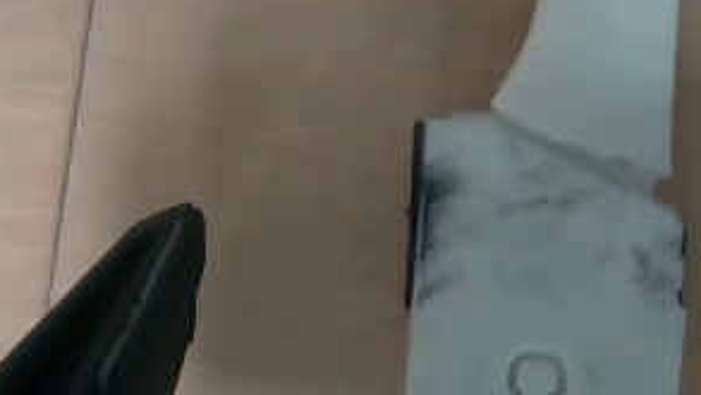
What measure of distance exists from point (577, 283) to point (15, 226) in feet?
0.323

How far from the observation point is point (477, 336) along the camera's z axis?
0.383 ft

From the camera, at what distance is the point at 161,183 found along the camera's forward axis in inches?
5.69

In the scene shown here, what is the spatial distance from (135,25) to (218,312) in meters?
0.053

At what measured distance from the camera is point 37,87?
0.147 m

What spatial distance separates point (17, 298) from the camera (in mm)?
146

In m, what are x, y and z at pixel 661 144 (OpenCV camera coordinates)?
(0.050, -0.009, 0.122)

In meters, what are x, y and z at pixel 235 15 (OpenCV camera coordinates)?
(-0.020, -0.032, 0.144)

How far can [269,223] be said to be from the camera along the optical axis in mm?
142

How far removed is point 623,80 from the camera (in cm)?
12.1

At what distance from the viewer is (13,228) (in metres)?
0.147

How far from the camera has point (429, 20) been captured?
0.140 m

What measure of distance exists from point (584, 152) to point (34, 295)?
99 mm

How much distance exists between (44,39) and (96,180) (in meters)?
0.026

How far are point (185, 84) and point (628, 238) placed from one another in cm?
8.1

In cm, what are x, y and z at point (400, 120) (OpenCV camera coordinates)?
(0.9, -1.4, 14.0)

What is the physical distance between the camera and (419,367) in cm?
11.8
